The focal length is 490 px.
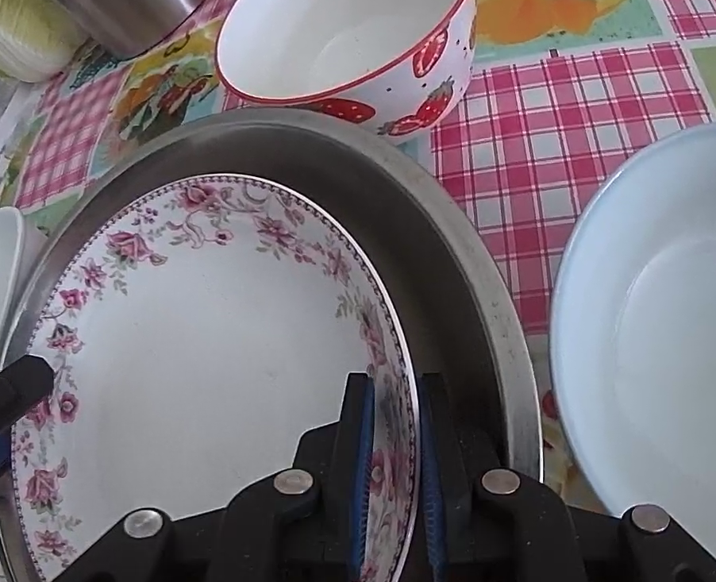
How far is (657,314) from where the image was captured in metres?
0.12

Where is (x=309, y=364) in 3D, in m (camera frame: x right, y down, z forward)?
(-0.015, 0.023, 0.151)

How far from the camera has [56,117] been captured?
375mm

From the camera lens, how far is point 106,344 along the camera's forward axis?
18.9 centimetres

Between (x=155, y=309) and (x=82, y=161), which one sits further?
(x=82, y=161)

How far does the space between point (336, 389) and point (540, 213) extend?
0.319ft

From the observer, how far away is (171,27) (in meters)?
0.33

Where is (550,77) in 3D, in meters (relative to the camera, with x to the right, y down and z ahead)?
(0.084, -0.093, 0.186)

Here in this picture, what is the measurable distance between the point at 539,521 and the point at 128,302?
0.581 ft

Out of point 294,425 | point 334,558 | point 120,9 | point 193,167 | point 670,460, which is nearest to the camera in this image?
point 334,558

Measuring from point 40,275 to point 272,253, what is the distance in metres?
0.12

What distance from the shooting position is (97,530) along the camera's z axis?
161 mm

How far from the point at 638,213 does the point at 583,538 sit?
8.5 cm

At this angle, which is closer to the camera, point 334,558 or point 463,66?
point 334,558

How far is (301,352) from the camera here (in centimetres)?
15.4

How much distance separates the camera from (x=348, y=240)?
5.02 inches

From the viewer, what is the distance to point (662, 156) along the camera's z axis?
106 millimetres

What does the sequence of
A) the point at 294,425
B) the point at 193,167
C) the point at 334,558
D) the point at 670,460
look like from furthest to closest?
the point at 193,167 > the point at 294,425 > the point at 670,460 > the point at 334,558

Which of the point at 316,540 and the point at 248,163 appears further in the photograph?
the point at 248,163

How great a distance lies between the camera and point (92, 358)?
0.19m

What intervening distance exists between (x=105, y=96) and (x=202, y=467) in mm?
322

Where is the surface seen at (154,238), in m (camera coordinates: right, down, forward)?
(-0.081, -0.020, 0.181)

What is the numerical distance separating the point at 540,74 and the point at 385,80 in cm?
8.7
